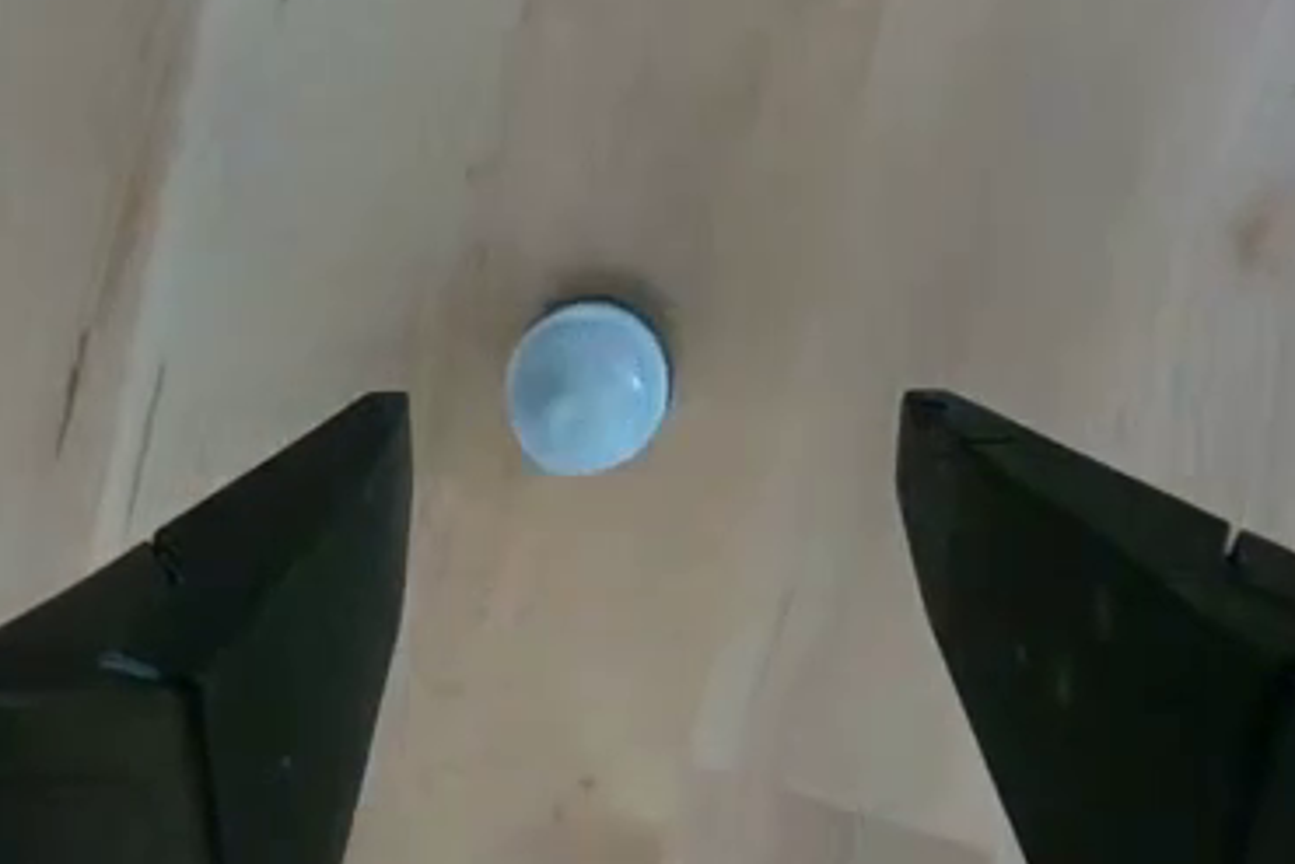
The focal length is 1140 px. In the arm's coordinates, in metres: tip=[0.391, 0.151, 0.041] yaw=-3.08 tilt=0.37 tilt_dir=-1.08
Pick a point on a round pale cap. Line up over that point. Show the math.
Round pale cap: pixel (589, 393)
Going straight down, the gripper lands at: (702, 395)
Offset right in the image ≈ -0.009 m
Offset up in the image ≈ 0.006 m
Image right, in the arm's axes = (cos(yaw), sin(yaw)) = (cos(-3.08), sin(-3.08)) = (-0.998, -0.062)
Image up, in the arm's axes = (-sin(yaw), cos(yaw)) = (0.062, -0.998)
Move = offset right · image right + offset up · image up = -0.009 · (-0.998, -0.062) + 0.006 · (0.062, -0.998) = (0.009, -0.005) m
New position = tip + move = (0.391, 0.151) + (0.009, -0.005) = (0.400, 0.146) m
Distance to move = √(0.009² + (-0.005)²) = 0.010 m
Lined up before the move (within 0.02 m)? 0.010 < 0.02, so yes
